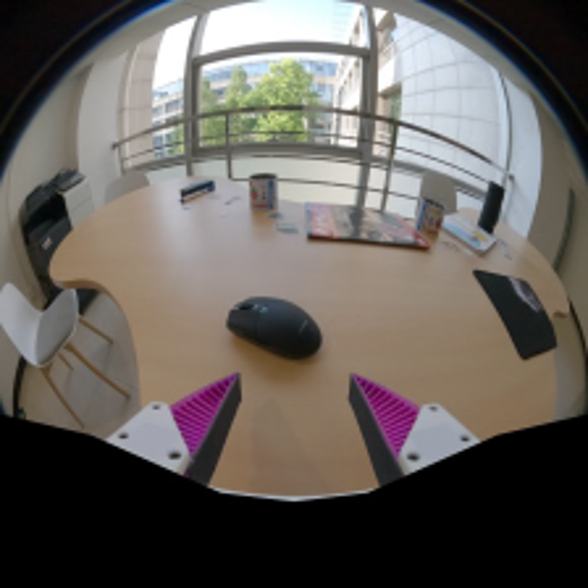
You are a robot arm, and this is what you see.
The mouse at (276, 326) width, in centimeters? I'd say 5.4 centimeters.
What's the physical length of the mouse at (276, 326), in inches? 4.0 inches or so.
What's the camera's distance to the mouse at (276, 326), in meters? It's 0.237 meters away.
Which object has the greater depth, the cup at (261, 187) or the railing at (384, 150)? The railing sits farther back.
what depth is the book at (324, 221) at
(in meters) The depth is 0.493 meters.
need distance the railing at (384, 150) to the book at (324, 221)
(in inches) Close to 59.4 inches.
